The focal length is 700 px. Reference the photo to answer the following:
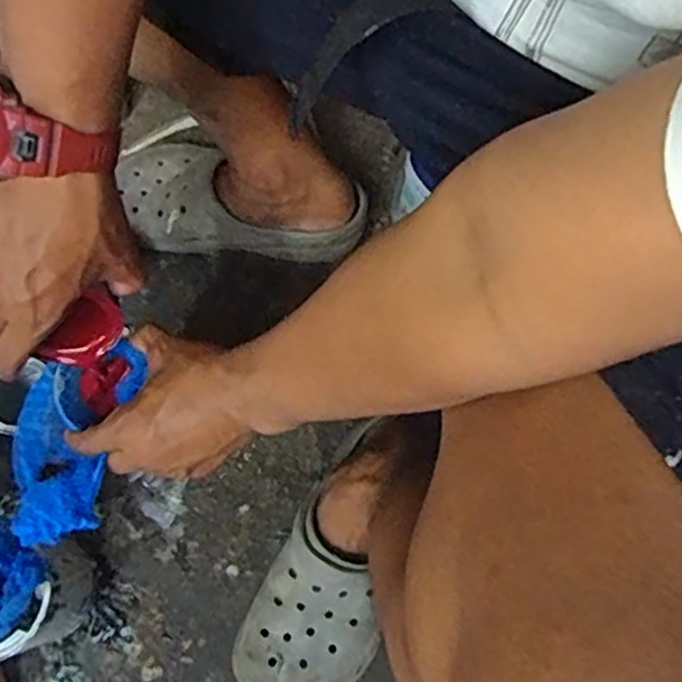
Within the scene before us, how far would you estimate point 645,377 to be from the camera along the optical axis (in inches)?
9.62

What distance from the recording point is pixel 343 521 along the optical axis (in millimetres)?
596

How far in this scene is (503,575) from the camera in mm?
223

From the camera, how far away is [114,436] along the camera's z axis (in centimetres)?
47.9

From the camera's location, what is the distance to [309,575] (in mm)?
615

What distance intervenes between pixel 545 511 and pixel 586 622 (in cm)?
3.8

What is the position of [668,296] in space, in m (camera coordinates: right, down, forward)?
(0.098, -0.013, 0.217)

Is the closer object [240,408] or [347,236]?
[240,408]

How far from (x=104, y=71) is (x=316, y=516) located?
40.6 centimetres

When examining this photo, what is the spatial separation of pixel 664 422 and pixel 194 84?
1.470ft

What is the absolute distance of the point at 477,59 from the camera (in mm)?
349

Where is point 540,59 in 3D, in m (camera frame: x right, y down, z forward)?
(0.091, -0.129, 0.329)

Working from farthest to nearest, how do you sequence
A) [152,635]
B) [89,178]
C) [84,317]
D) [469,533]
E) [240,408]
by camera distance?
[152,635] > [84,317] > [240,408] > [89,178] > [469,533]

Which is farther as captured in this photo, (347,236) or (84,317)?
(347,236)

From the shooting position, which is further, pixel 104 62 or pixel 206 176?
pixel 206 176

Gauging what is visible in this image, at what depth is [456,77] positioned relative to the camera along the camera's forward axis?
362mm

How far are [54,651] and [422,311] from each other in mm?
569

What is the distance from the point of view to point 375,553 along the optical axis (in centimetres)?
37.6

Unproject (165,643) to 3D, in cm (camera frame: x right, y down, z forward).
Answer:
(-16.9, 29.0, 66.0)

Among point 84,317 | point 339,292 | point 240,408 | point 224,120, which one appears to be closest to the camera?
point 339,292

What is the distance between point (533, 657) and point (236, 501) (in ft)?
1.73

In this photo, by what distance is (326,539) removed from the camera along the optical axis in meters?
0.60
